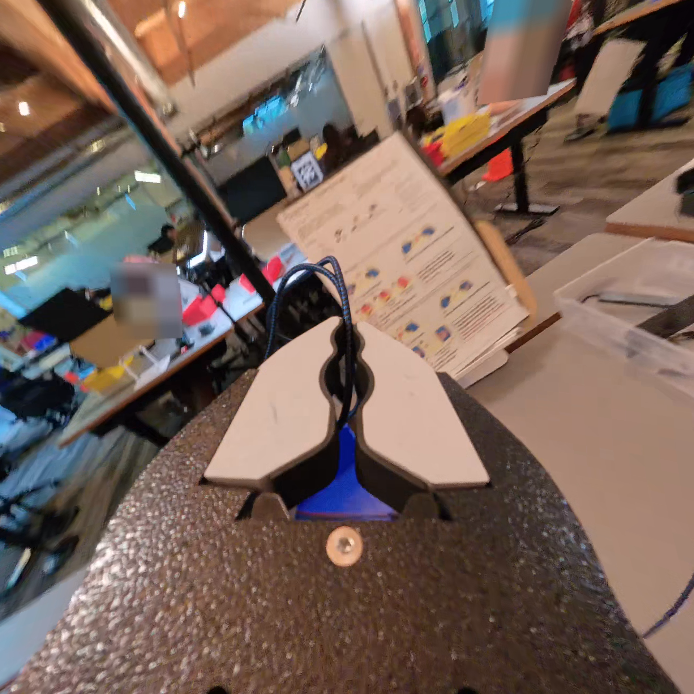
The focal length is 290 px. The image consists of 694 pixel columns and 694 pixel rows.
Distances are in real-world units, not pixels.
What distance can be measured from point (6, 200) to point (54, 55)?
3362mm

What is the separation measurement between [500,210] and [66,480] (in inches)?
189.38

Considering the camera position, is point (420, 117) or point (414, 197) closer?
point (414, 197)

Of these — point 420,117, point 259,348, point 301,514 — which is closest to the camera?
point 301,514

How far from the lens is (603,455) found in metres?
0.45

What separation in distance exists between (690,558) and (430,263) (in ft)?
1.70

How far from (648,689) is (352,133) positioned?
12.723ft

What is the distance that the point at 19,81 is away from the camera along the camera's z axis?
3476 millimetres

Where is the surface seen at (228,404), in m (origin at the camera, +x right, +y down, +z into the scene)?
(-0.033, 0.016, 0.082)

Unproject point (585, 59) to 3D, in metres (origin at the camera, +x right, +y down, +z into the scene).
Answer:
(2.755, -3.324, 3.370)

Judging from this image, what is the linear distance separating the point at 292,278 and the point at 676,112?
3.50m

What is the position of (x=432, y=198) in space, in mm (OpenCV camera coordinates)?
(161, -280, 550)

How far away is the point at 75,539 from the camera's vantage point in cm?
209.5

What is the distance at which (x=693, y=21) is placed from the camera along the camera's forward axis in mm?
2208

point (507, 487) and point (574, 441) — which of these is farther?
point (574, 441)

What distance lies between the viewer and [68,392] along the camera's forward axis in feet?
11.15

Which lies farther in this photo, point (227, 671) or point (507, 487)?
point (507, 487)

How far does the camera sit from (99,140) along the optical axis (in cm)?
470.8

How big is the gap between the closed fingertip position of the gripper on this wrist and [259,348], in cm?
187.7

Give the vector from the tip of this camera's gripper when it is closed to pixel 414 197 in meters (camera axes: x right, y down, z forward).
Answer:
(0.128, -0.271, 0.406)

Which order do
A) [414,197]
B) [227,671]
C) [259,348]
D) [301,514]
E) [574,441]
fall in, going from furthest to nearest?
[259,348], [301,514], [414,197], [574,441], [227,671]

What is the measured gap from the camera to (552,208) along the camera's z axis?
2201 millimetres

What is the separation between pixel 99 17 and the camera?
2.39 meters

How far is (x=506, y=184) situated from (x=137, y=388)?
3624mm

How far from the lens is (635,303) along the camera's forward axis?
56.7 cm

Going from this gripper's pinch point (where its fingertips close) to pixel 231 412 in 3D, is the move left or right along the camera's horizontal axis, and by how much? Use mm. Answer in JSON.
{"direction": "left", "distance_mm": 31}

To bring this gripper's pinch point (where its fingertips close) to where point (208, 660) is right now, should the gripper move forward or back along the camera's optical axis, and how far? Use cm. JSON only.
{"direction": "back", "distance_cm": 10.5}
